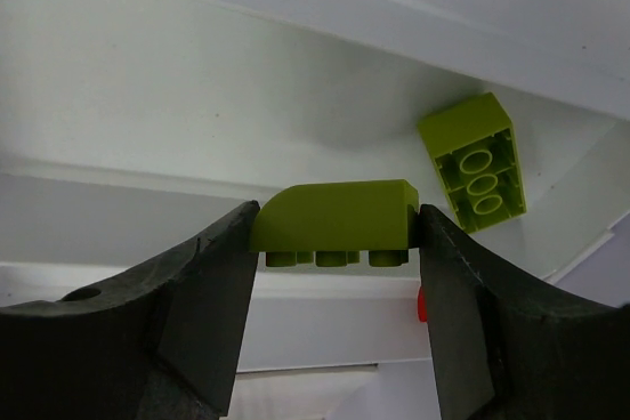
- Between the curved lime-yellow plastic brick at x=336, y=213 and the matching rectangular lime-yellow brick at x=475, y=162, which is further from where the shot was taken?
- the matching rectangular lime-yellow brick
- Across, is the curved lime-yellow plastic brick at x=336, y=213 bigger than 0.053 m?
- no
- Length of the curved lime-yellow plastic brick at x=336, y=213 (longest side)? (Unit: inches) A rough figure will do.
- 2 in
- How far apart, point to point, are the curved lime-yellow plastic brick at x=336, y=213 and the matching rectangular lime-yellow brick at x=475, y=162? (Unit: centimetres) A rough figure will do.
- 7 cm
